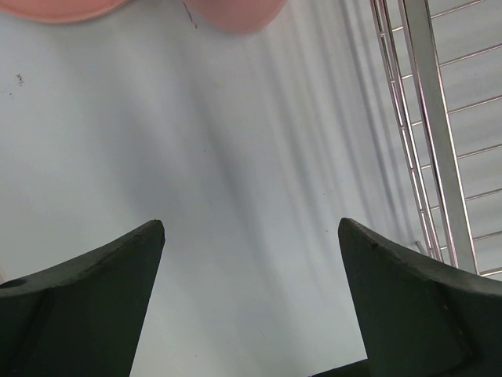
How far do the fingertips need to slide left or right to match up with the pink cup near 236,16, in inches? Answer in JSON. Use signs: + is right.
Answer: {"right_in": -0.4}
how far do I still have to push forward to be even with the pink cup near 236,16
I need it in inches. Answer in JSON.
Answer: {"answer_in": 5.7}
